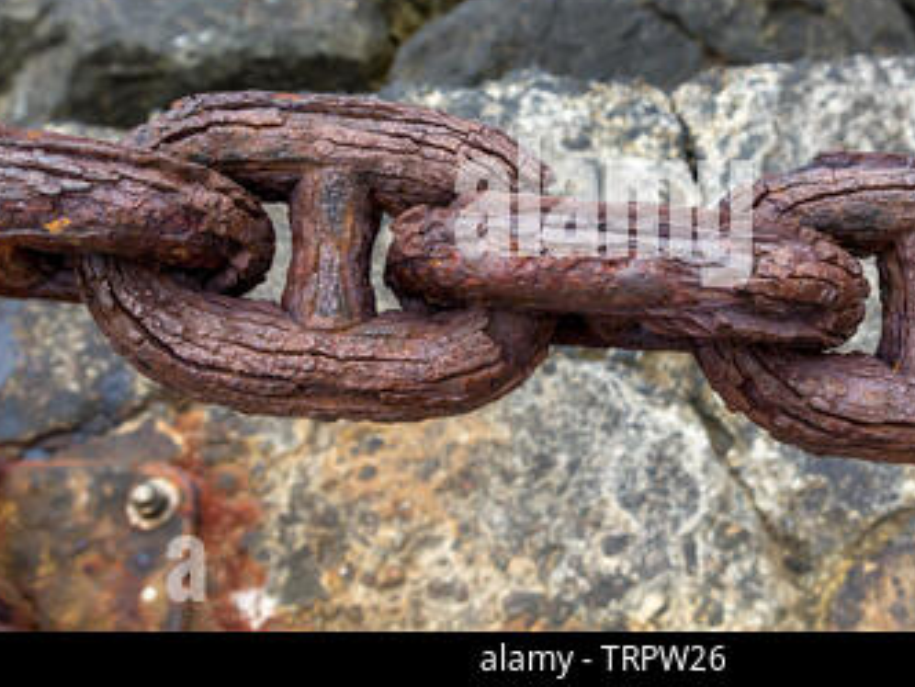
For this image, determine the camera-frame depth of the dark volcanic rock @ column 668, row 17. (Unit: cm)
Depth: 171 centimeters.

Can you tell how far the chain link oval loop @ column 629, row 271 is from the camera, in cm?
Roughly 98 centimeters from the viewpoint.

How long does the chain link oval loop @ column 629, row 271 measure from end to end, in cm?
It's about 25 centimeters long.

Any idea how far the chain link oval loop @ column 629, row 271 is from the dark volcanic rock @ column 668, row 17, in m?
It's about 0.76 meters.

